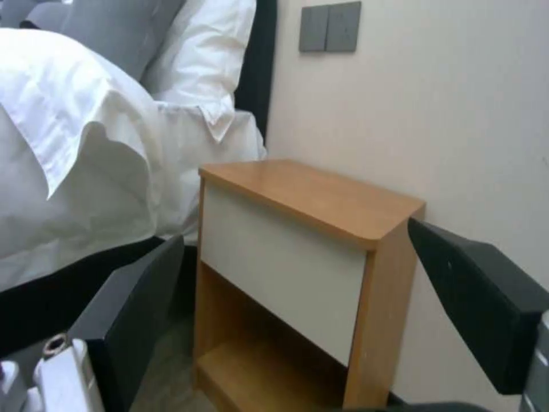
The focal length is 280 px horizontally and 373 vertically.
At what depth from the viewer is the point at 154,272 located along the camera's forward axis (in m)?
0.097

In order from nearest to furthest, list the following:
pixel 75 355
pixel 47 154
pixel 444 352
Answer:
pixel 75 355 → pixel 47 154 → pixel 444 352

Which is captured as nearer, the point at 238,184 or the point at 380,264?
the point at 380,264

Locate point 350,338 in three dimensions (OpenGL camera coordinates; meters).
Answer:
(0.116, -0.151, -0.428)

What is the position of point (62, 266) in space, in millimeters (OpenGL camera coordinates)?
(-352, -73, -456)

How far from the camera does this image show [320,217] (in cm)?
43.3

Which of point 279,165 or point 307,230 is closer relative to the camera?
point 307,230

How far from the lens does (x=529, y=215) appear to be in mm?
524

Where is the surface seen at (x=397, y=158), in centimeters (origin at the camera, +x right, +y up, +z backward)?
(29.3, 8.9, -66.5)

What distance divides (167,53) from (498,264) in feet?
2.644

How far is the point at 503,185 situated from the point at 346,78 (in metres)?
0.389

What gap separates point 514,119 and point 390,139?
0.230m

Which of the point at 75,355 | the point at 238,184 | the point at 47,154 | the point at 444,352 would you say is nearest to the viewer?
the point at 75,355

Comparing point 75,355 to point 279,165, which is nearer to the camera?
point 75,355

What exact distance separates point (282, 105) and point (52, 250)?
63.2 cm

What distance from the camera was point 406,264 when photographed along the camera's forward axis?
56.9cm

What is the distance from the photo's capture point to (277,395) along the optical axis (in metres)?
0.649

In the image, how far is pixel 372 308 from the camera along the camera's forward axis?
426 millimetres

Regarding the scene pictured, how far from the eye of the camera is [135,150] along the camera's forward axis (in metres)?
0.402

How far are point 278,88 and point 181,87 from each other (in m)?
0.293

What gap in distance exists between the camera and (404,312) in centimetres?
65.9

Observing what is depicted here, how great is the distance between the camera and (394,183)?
67.3 centimetres

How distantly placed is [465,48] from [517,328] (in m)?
0.646
